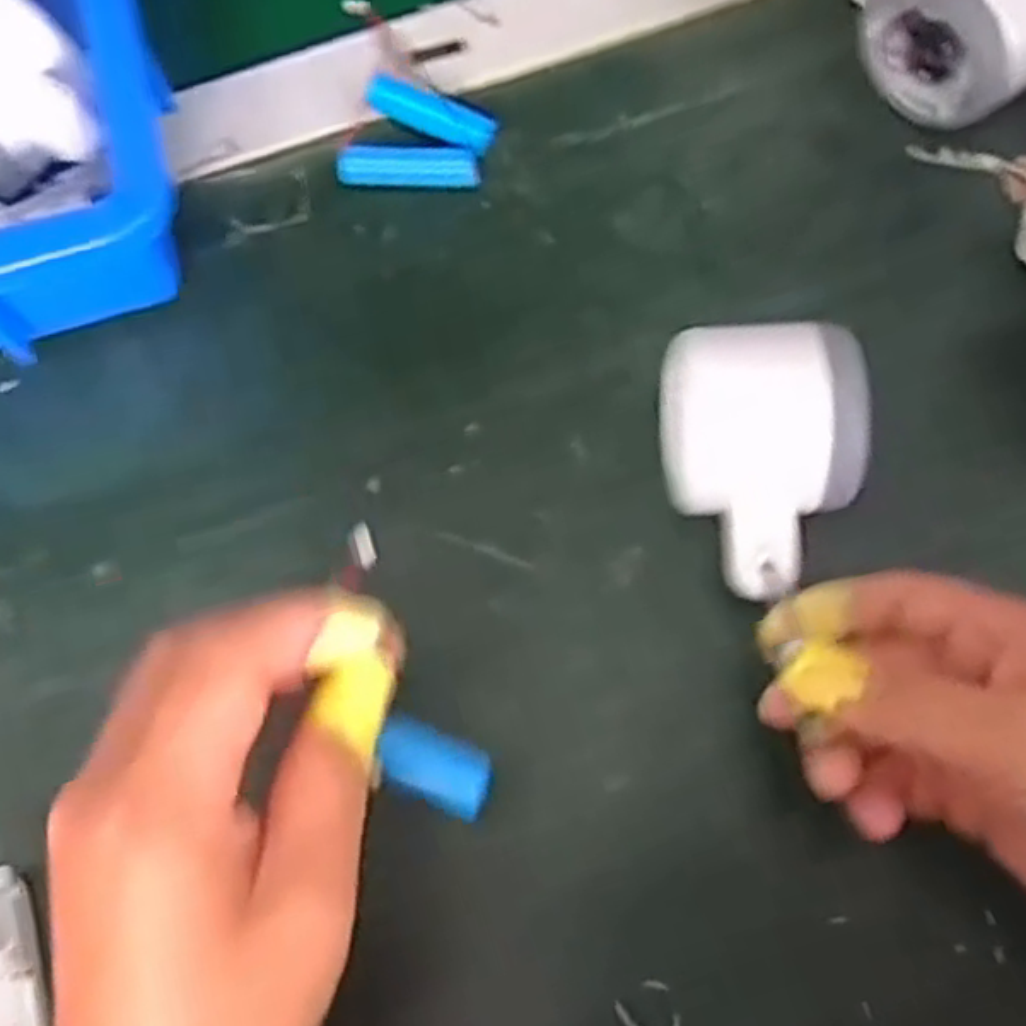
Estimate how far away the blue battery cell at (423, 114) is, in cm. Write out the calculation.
Edges: (367, 87), (494, 141)
Actual span ≈ 5.3 cm
Span in pixels = √((494 − 367)² + (141 − 87)²) = 138 px
Focal length ≈ 1070 px
Depth = focal length × actual span ÷ span in pixels = 1070 × 5.3 ÷ 138 = 41.1 cm
